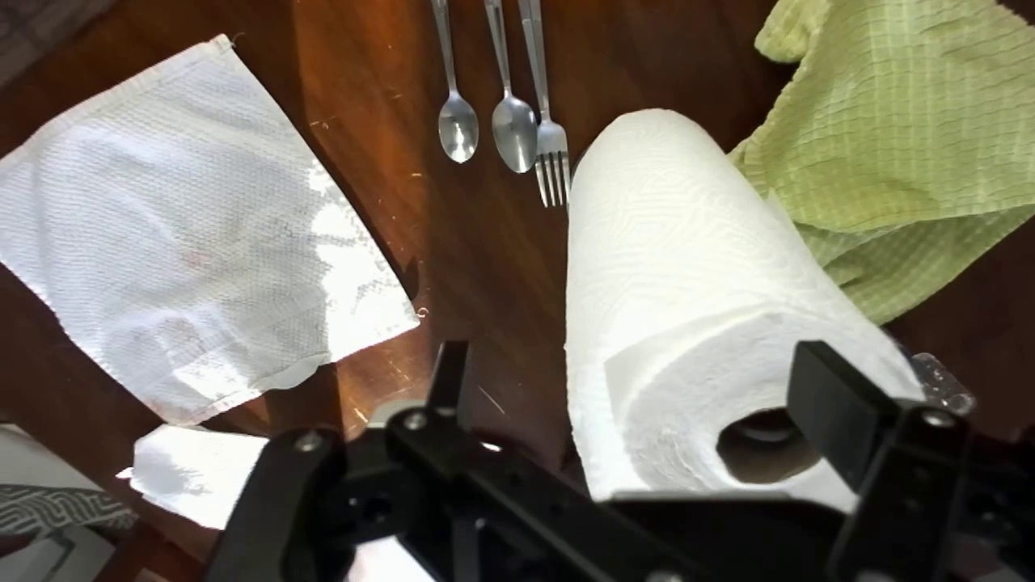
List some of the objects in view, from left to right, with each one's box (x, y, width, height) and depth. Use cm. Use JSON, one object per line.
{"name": "white cloth", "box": [0, 36, 419, 388], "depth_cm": 48.1}
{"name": "white cloth", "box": [119, 425, 313, 157], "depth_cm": 60.4}
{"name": "metal spoon", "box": [432, 0, 47, 163], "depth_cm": 43.7}
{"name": "metal spoon", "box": [485, 0, 52, 173], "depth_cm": 44.2}
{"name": "metal fork", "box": [519, 0, 52, 207], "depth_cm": 46.3}
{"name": "white paper towel roll", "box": [566, 110, 357, 399], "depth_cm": 22.7}
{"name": "green cloth", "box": [730, 0, 305, 323], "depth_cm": 41.4}
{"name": "clear plastic object", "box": [911, 352, 66, 64], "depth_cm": 59.3}

